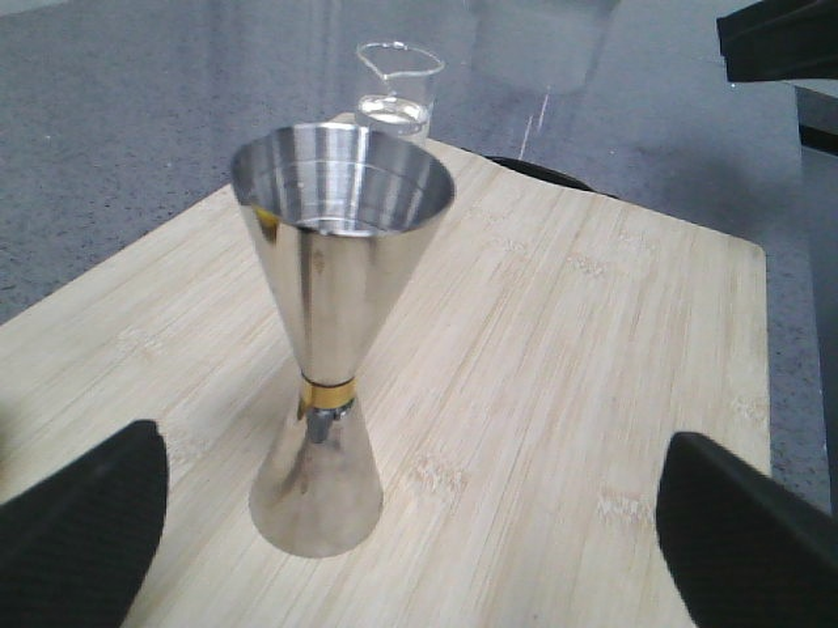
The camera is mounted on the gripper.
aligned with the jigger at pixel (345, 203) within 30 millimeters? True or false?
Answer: false
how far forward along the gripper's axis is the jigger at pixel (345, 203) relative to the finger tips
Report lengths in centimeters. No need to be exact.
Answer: 6 centimeters
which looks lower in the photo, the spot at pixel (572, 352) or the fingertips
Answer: the fingertips
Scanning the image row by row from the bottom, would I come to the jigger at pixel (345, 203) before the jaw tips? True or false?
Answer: false
